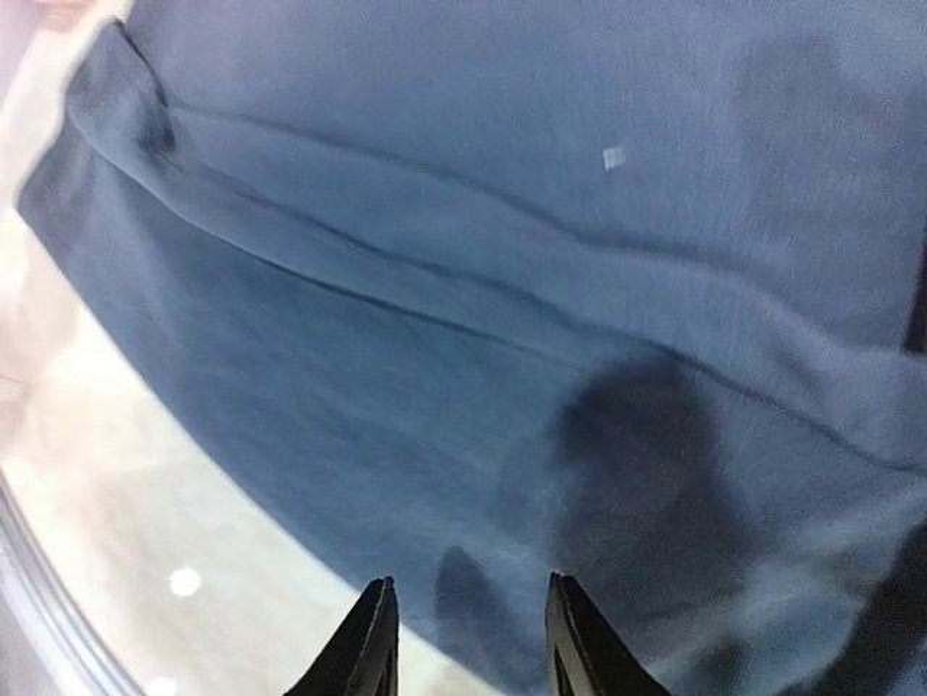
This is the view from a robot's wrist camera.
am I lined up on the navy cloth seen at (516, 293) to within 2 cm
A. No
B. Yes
A
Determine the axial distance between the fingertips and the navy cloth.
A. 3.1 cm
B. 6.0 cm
B
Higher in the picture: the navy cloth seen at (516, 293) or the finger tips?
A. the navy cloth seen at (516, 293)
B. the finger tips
A
